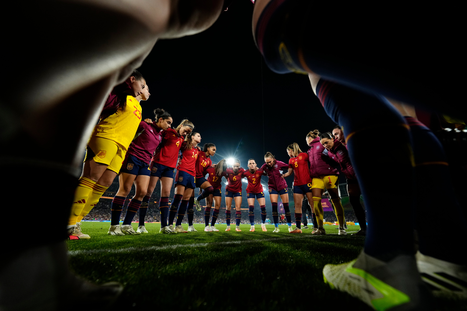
**Question:** I'd like to know the distance between the yellow goalkeeper shirt at (x=121, y=123) and the yellow goalkeeper socks at (x=80, y=198). Use a full sentence.
**Answer:** In the real scene, the yellow goalkeeper shirt at (x=121, y=123) and the yellow goalkeeper socks at (x=80, y=198) are separated by 60 cm, point to point.

**Question:** What depth would a depth sensor at the camera report for the yellow goalkeeper shirt at (x=121, y=123)? Use a full sentence.
**Answer:** The distance between the lens and the yellow goalkeeper shirt at (x=121, y=123) is 173 cm.

**Question:** How much distance separates the camera from the yellow goalkeeper socks at (x=80, y=198)? Use a full sentence.
**Answer:** Seen from the camera, the yellow goalkeeper socks at (x=80, y=198) lies at a depth of 148 cm.

